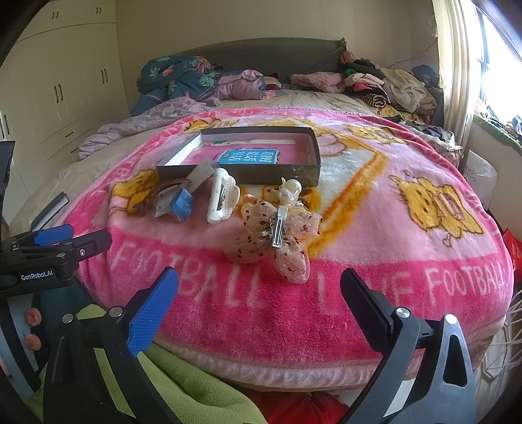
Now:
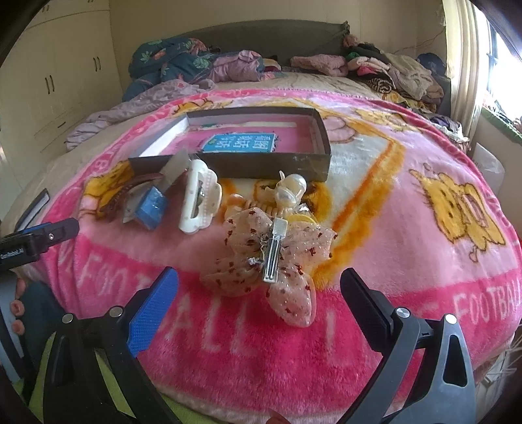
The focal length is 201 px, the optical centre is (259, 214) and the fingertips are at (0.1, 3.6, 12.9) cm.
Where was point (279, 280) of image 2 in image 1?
[282, 246]
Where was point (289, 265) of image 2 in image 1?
[289, 237]
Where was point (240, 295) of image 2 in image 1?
[254, 261]
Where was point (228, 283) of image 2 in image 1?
[246, 252]
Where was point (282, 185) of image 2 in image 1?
[283, 187]
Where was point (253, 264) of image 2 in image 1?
[265, 235]
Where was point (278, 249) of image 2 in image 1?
[281, 226]
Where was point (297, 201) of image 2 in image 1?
[294, 198]
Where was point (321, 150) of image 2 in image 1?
[314, 162]
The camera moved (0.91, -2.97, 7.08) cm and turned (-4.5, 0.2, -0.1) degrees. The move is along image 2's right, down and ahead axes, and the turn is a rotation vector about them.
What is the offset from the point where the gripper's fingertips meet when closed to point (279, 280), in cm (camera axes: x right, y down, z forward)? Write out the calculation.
In image 1: (282, 246)
Lens distortion: small
Without the rotation = (282, 246) rotated by (4.5, -0.2, 0.1) degrees = (281, 230)
Shift in y = 230 - 280 = -50 px
Pixels from centre = 230 - 214 = 16 px
Depth = (focal length * move down - pixels from centre * move ahead) / shift = (201 * (-2.97) - 16 * 7.08) / (-50) = (-596.97 - 113.28) / (-50) = -710.25 / (-50) = 14.2 cm
Right of the camera ~ 1.5 cm
Down from the camera ~ 4.9 cm
Offset = (right, down, depth) - fingertips = (1.5, 4.9, 14.2) - (0.1, 3.6, 12.9) = (1.4, 1.3, 1.3) cm
Between the fingers? maybe
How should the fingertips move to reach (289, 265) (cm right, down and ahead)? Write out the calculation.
In image 1: (289, 237)
Lens distortion: small
Without the rotation = (289, 237) rotated by (4.5, -0.2, 0.1) degrees = (288, 221)
Shift in y = 221 - 265 = -44 px
Pixels from centre = 221 - 214 = 7 px
Depth = (focal length * move down - pixels from centre * move ahead) / shift = (201 * (-2.97) - 7 * 7.08) / (-44) = (-596.97 - 49.56) / (-44) = -646.53 / (-44) = 14.7 cm
Right of the camera ~ 2.3 cm
Down from the camera ~ 3.9 cm
Offset = (right, down, depth) - fingertips = (2.3, 3.9, 14.7) - (0.1, 3.6, 12.9) = (2.2, 0.3, 1.8) cm
Between the fingers? no
